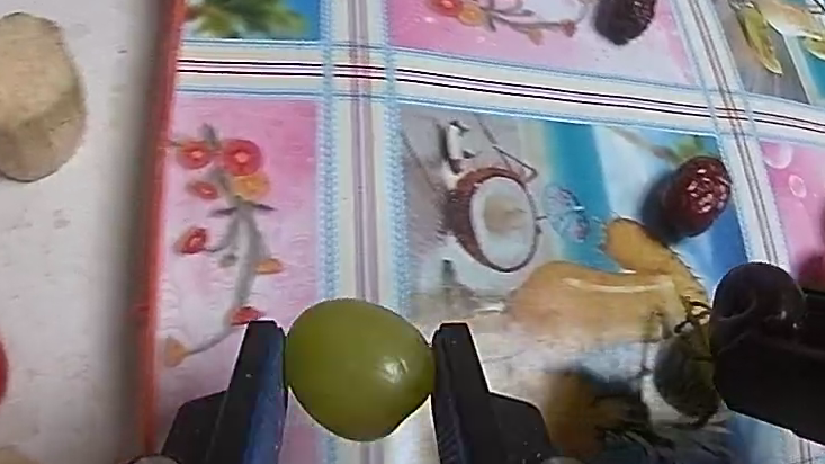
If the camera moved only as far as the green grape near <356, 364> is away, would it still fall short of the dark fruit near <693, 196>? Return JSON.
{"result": "yes"}
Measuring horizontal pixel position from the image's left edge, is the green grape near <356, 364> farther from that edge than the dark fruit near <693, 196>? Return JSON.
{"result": "no"}
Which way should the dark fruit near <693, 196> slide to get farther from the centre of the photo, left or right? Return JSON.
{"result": "right"}
